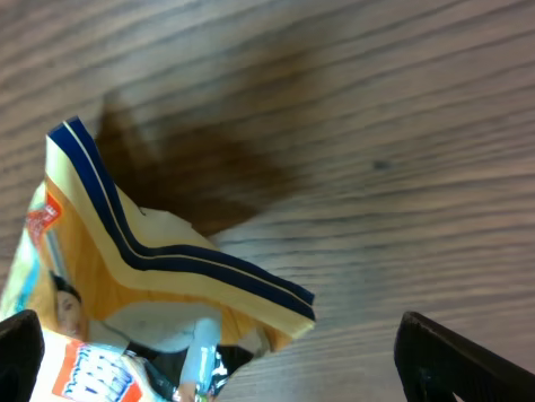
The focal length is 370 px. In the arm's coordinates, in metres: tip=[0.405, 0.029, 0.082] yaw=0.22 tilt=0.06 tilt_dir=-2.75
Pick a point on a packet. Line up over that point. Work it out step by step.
Packet: at (164, 312)
Going straight down, the gripper lands at: (228, 192)
Offset right in the picture ≈ -0.019 m
Offset up in the picture ≈ -0.016 m
Picture right, in the arm's axes = (cos(yaw), sin(yaw)) = (cos(0.22), sin(0.22)) = (0.976, 0.218)
Picture up, in the arm's axes = (-sin(yaw), cos(yaw)) = (-0.218, 0.976)
Move = offset right × picture right + offset up × picture up = -0.019 × (0.976, 0.218) + (-0.016) × (-0.218, 0.976) = (-0.015, -0.020) m
New position = tip + move = (0.405, 0.029) + (-0.015, -0.020) = (0.390, 0.009) m
Distance to move = √((-0.015)² + (-0.020)²) = 0.025 m
Lined up already (within 0.02 m)? 0.025 ≥ 0.02, so no
